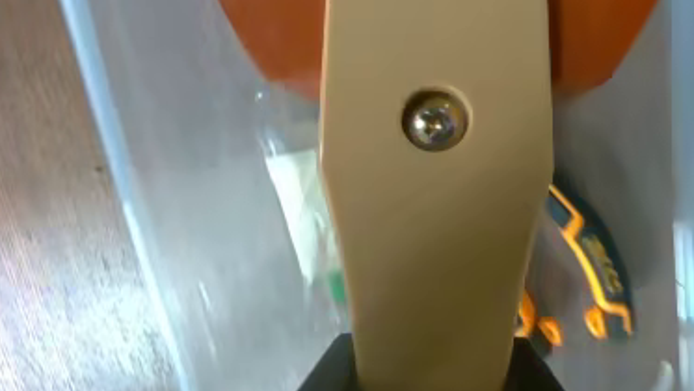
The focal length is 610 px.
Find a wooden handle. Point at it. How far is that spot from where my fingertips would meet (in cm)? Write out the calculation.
Where the fingertips would meet: pixel (426, 365), depth ≈ 9.5 cm
Wooden handle: pixel (430, 30), depth ≈ 7.3 cm
Forward = object depth - fingertip depth = 7.3 - 9.5 = -2.2 cm
Right of the fingertips ≈ 0.1 cm
Down from the fingertips ≈ -4.8 cm
Straight-line distance = √(forward² + right² + down²) = √((-2.2)² + 0.1² + (-4.8)²) = 5.3 cm
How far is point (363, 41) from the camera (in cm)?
7.3
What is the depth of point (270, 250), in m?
0.278
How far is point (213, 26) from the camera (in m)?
0.254
